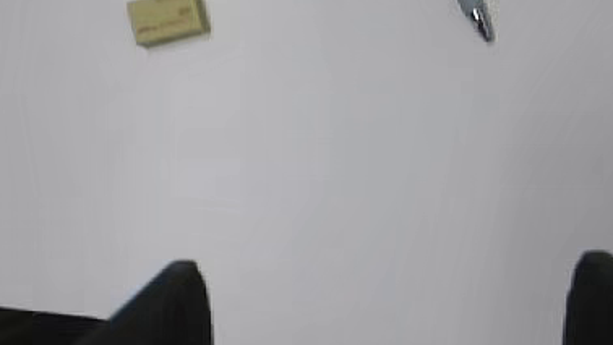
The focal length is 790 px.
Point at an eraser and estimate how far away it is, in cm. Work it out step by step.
Position in the image: (166, 18)
Endpoints: (131, 26), (204, 9)
Size in the image = sqrt((204 - 131)^2 + (26 - 9)^2) = 75 px
Real size ≈ 3.5 cm
Depth = focal length * real size / size in the image = 790 * 3.5 / 75 = 36.9 cm
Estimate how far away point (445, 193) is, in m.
0.381
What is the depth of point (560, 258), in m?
0.379
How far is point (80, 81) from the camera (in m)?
0.386
